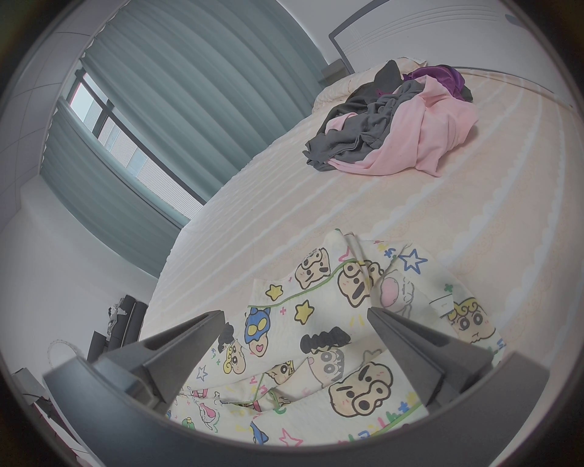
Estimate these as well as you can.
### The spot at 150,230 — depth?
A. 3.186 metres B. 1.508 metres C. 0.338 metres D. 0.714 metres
B

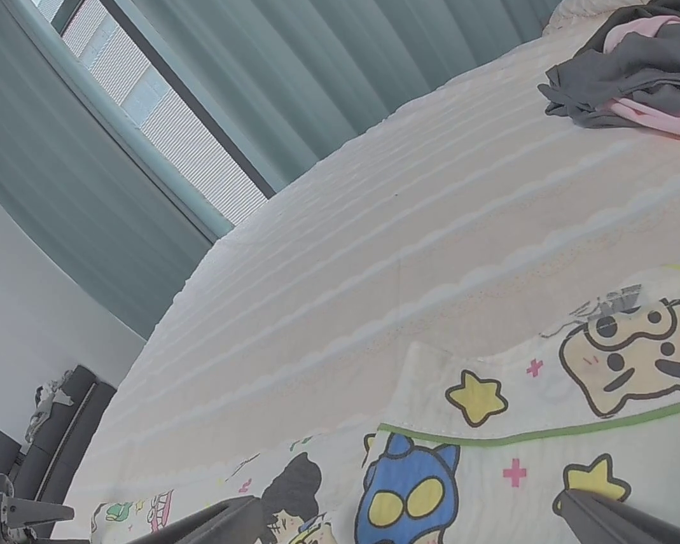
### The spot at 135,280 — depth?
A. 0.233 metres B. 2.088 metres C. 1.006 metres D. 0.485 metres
B

